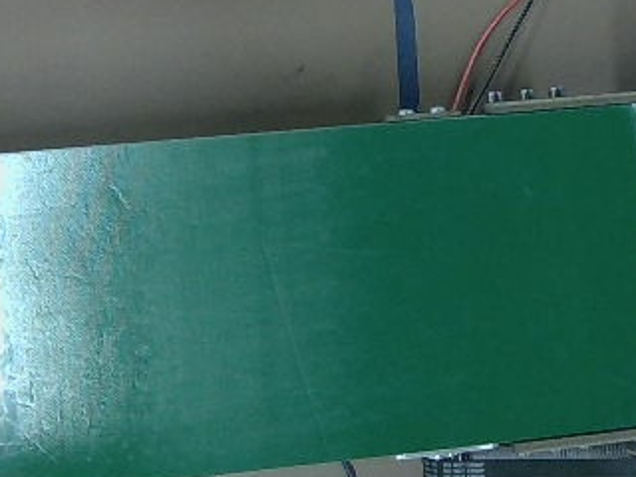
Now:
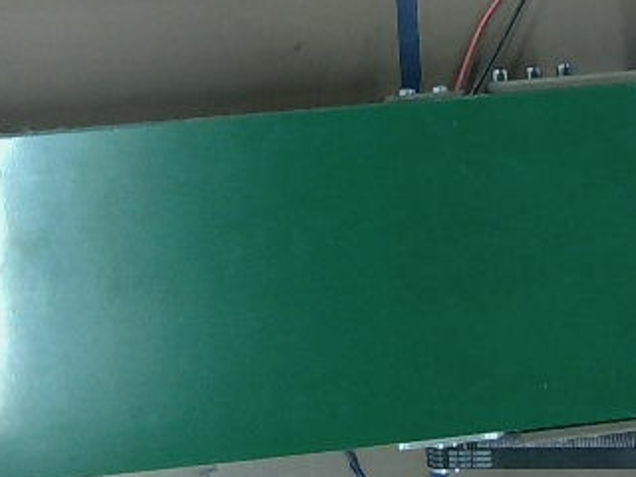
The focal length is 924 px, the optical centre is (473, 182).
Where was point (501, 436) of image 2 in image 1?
[496, 447]
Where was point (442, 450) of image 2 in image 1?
[437, 461]
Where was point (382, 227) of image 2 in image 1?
[381, 242]
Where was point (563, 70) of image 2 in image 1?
[555, 92]
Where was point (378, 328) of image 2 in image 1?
[376, 340]
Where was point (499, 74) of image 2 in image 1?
[494, 96]
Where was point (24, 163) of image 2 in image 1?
[37, 179]
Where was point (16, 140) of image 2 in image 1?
[30, 156]
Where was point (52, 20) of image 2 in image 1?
[63, 43]
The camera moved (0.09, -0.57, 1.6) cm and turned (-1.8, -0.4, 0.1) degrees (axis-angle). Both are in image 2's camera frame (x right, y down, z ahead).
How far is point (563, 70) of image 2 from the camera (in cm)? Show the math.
Same point in image 1: (555, 92)
Lens distortion: small
Corrected for the turn = (555, 92) rotated by (1.8, 0.4, -0.1) degrees = (562, 62)
Parallax in y = 62 - 70 = -8 px, too small to triangulate
Depth by eye ≈ 46.3 cm
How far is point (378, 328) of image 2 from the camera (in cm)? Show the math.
Same point in image 1: (376, 340)
Lens distortion: small
Corrected for the turn = (376, 340) rotated by (1.8, 0.4, -0.1) degrees = (383, 310)
Parallax in y = 310 - 328 = -18 px
Pixels from centre = 310 - 182 = 128 px
Depth = (focal length · move down - pixels from centre · move ahead) / parallax = (924 · (-0.57) - 128 · 1.6) / (-18) = (-526.68 - 204.8) / (-18) = -731.48 / (-18) = 40.6 cm
